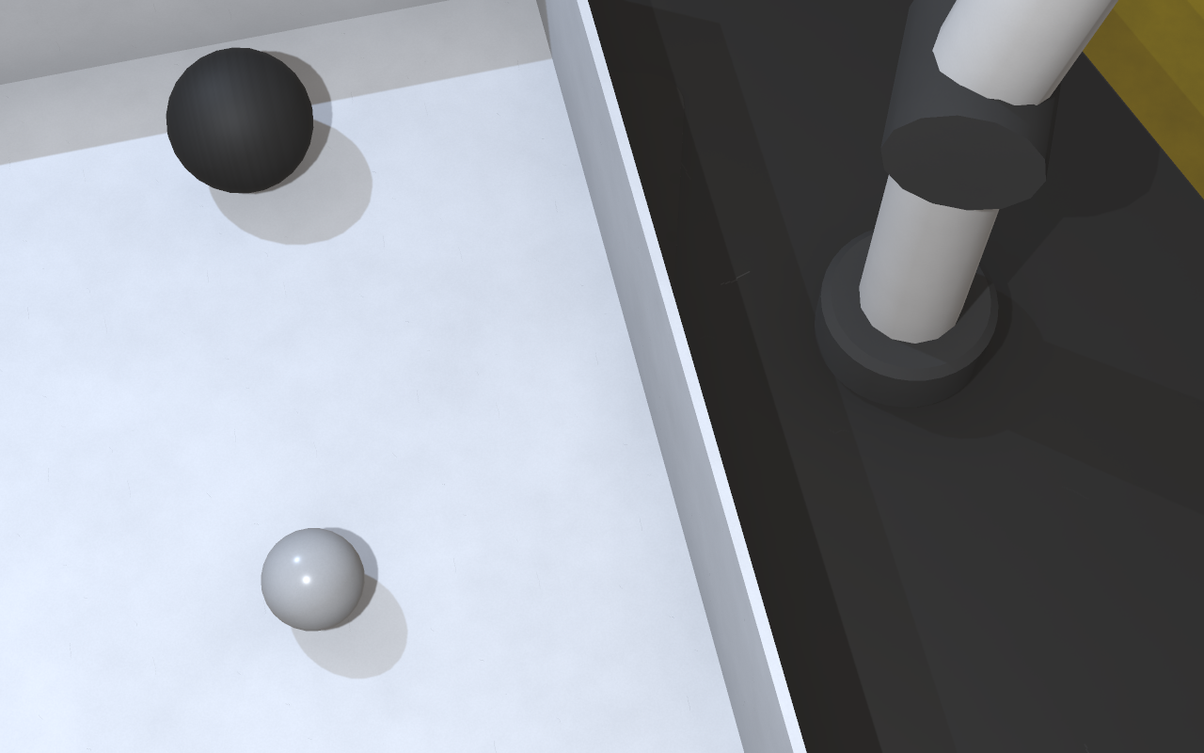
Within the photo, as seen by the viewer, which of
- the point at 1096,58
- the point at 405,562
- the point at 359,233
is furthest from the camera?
the point at 1096,58

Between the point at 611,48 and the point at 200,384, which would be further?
the point at 611,48

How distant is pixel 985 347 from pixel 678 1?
249 mm

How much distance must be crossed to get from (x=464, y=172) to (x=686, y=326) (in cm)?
13.2

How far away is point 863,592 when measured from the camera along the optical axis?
834 mm

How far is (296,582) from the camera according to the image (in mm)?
788

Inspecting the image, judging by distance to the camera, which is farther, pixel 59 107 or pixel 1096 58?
pixel 1096 58

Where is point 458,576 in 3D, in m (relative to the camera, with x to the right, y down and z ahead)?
(-0.062, 0.086, 0.833)

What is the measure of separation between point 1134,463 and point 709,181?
0.24 m

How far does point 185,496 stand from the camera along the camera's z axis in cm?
84.8

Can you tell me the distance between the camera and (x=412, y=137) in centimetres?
93.1

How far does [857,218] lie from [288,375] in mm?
276

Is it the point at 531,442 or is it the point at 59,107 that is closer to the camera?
the point at 531,442

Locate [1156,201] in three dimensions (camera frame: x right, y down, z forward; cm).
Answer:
(26.4, -8.3, 92.2)

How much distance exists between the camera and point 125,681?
0.81 meters

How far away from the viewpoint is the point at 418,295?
2.930 feet

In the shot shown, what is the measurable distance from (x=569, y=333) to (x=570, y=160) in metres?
0.09

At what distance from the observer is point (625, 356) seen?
880 millimetres

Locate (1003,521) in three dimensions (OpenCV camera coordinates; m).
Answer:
(0.176, 0.064, 0.849)

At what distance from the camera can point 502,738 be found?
0.80m

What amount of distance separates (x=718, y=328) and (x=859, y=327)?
0.233ft

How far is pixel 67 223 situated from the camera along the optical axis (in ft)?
2.98

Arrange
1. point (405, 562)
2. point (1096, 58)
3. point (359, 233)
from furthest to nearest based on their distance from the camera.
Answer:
point (1096, 58)
point (359, 233)
point (405, 562)
